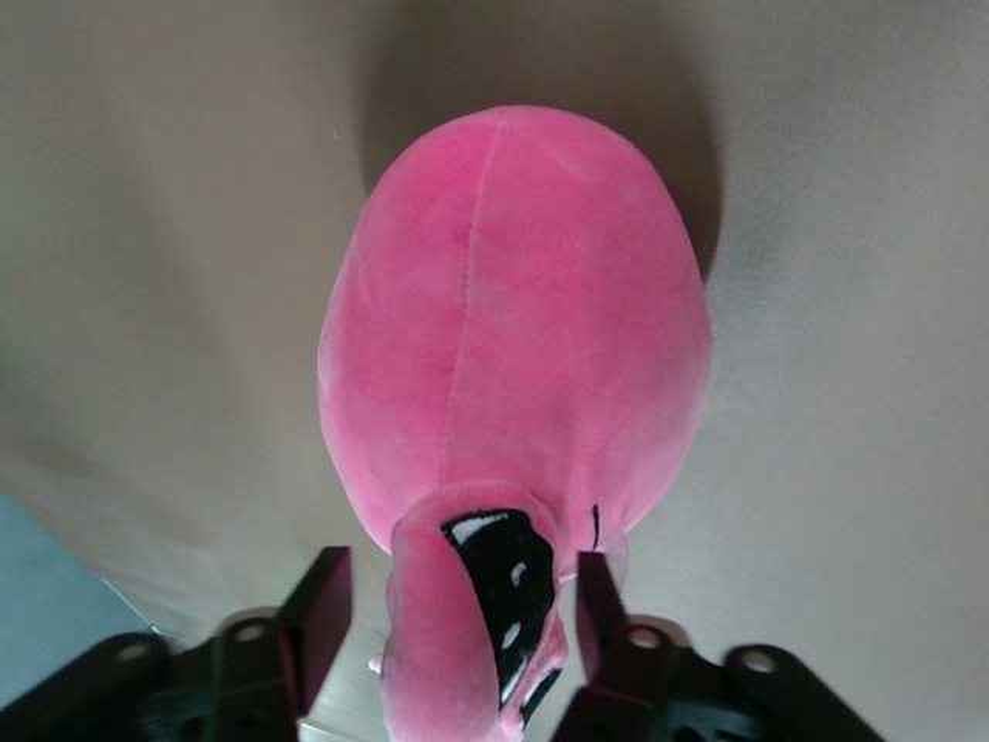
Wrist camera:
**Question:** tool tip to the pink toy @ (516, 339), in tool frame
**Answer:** Right: 1.5 centimetres, then up: 7.3 centimetres, then forward: 0.2 centimetres

